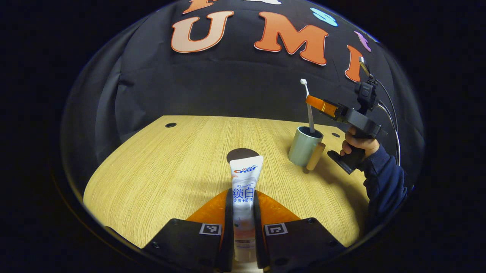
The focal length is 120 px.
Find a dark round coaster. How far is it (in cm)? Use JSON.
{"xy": [240, 153], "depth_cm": 38.1}
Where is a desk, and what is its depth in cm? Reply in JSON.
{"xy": [152, 174], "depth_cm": 25.1}
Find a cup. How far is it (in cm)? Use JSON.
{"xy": [303, 146], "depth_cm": 30.7}
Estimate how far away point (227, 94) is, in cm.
56.6
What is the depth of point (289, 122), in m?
0.670
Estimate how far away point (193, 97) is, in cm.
56.6
